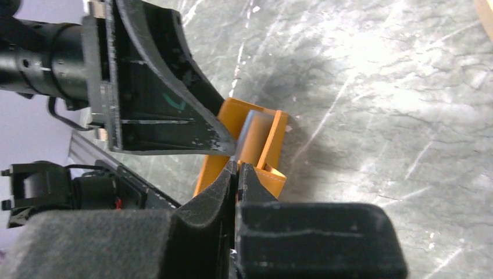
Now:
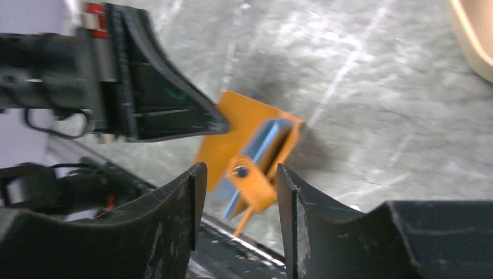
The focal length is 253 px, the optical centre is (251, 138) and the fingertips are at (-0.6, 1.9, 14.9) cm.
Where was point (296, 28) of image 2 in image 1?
[306, 28]
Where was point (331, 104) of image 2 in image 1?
[341, 107]
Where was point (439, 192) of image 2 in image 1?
[467, 210]
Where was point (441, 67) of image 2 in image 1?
[467, 64]
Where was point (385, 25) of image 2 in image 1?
[402, 21]
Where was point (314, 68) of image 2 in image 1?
[324, 70]
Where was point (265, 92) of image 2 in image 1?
[272, 96]
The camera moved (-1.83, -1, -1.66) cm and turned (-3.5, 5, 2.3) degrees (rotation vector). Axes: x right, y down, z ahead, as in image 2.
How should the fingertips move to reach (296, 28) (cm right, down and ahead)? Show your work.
In image 1: (306, 28)
Lens distortion: small
Without the rotation = (306, 28) rotated by (3.5, -5, -2.3) degrees = (280, 9)
Disparity in y = 9 - 28 = -19 px
Pixels from centre = 9 - 138 = -129 px
Depth = (focal length * move down - pixels from centre * move ahead) / disparity = (253 * (-1) - (-129) * (-1.66)) / (-19) = (-253 - 214.14) / (-19) = -467.14 / (-19) = 24.6 cm
Right of the camera ≈ 4.5 cm
Down from the camera ≈ -10.8 cm
Offset = (right, down, depth) - fingertips = (4.5, -10.8, 24.6) - (-0.6, 1.9, 14.9) = (5.1, -12.7, 9.7) cm
Between the fingers? no
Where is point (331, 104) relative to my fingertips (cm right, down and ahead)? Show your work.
In image 1: (341, 107)
Lens distortion: small
Without the rotation = (341, 107) rotated by (3.5, -5, -2.3) degrees = (316, 89)
Disparity in x = 316 - 331 = -15 px
Pixels from centre = 316 - 251 = 65 px
Depth = (focal length * move right - pixels from centre * move ahead) / disparity = (253 * (-1.83) - 65 * (-1.66)) / (-15) = (-462.99 - (-107.9)) / (-15) = -355.09 / (-15) = 23.7 cm
Right of the camera = (x - centre x) * depth / focal length = (331 - 251) * 23.7 / 253 = 7.5 cm
Down from the camera = (y - centre y) * depth / focal length = (104 - 138) * 23.7 / 253 = -3.2 cm
Offset = (right, down, depth) - fingertips = (7.5, -3.2, 23.7) - (-0.6, 1.9, 14.9) = (8.1, -5.1, 8.8) cm
Between the fingers? no
